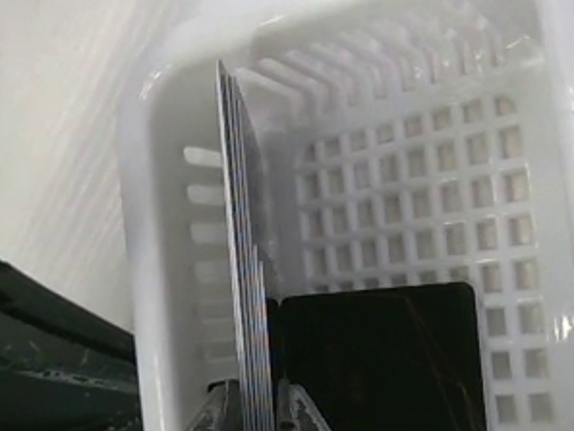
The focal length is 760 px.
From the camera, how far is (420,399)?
166 millimetres

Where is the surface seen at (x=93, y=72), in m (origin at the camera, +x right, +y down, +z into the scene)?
(-0.060, -0.044, 0.239)

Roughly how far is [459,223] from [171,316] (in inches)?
2.68

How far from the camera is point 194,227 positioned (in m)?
0.178

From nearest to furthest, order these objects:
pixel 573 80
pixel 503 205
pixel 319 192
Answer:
pixel 573 80 < pixel 503 205 < pixel 319 192

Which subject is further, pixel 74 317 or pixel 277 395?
pixel 74 317

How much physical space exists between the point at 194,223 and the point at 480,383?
7.4cm

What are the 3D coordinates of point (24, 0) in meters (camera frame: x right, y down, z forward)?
(-0.088, -0.071, 0.260)

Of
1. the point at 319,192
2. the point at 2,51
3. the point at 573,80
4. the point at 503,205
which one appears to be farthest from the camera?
the point at 2,51

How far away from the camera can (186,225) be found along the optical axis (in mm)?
177

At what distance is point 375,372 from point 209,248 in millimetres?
49

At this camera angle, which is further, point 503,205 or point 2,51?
point 2,51

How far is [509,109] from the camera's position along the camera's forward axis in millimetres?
166

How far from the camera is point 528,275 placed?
0.528 ft

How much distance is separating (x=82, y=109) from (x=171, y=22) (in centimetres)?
4.3

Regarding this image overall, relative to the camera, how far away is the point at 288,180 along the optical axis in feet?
0.637

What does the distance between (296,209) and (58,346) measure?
67mm

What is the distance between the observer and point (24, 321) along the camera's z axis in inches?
6.69

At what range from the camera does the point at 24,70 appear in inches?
10.20

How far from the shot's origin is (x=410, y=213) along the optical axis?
17.7 cm

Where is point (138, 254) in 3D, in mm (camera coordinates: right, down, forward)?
(-34, 9, 173)

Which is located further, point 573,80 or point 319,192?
point 319,192

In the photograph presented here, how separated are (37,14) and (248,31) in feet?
0.406
